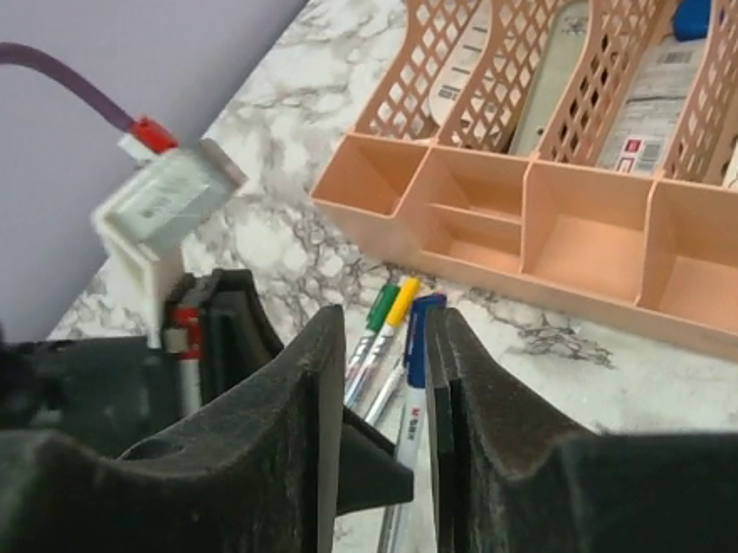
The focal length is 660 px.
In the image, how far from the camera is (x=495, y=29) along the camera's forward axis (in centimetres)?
48.7

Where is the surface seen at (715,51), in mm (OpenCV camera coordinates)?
(219, -142, 394)

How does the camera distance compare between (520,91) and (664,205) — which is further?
(520,91)

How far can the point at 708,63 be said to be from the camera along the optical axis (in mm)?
390

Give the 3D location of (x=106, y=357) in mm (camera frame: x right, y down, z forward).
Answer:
(-97, 30, 256)

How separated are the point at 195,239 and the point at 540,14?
1.307 ft

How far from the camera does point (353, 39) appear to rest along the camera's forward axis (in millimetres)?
725

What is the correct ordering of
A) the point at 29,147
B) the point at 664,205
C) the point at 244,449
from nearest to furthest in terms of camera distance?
the point at 244,449, the point at 664,205, the point at 29,147

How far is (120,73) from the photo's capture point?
71.9 centimetres

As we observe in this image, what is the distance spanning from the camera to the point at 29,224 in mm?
713

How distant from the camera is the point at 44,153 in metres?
0.698

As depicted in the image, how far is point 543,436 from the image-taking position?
2.99 inches

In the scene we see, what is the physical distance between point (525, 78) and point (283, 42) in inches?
14.48

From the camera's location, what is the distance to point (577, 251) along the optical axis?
17.20 inches

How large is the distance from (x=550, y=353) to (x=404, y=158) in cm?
17.8

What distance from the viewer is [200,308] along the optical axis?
250 mm

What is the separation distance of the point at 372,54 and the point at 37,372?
53.2cm

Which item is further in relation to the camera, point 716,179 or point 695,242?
point 716,179

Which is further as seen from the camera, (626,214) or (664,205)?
(626,214)

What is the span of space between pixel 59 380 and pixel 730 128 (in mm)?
437

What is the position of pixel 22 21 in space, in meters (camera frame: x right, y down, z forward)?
(-0.331, -0.245, 0.639)

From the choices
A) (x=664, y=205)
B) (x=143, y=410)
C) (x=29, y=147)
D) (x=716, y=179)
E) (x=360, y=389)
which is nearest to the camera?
(x=143, y=410)

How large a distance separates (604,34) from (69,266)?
1.992 feet
